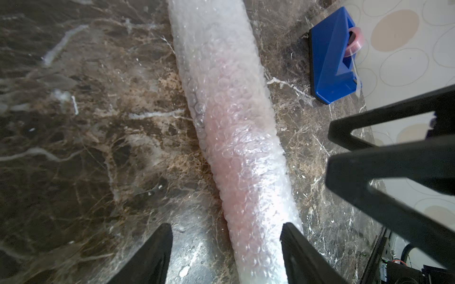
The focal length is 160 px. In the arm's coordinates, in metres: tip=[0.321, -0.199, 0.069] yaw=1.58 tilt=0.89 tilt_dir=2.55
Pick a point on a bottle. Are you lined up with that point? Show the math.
Bottle: pixel (229, 137)
Where the gripper would land if lowered vertically: (188, 215)
Gap right in the image ~ 0.013 m
Gap up in the image ~ 0.059 m
Image right, in the arm's axes = (cos(yaw), sin(yaw)) = (cos(1.58), sin(1.58)) = (-0.009, 1.000)
Image up, in the arm's axes = (-sin(yaw), cos(yaw)) = (-1.000, -0.009)
Move = gap right * image right + gap up * image up = 0.013 * (-0.009, 1.000) + 0.059 * (-1.000, -0.009) = (-0.059, 0.012) m
Target = tip + move = (0.321, -0.199) + (-0.059, 0.012) = (0.262, -0.187) m
Length of the move = sqrt((-0.059)**2 + 0.012**2) = 0.060 m
Lined up (within 0.02 m)? 0.060 >= 0.02, so no
